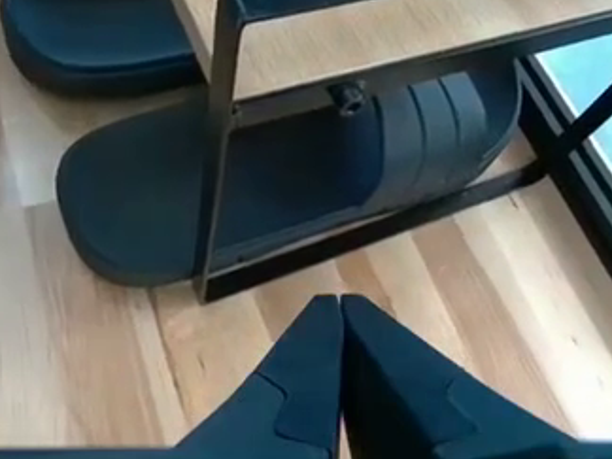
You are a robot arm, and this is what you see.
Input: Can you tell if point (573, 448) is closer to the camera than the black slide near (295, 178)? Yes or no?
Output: Yes.
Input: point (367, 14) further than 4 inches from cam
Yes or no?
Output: Yes.
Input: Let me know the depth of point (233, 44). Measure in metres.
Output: 0.129
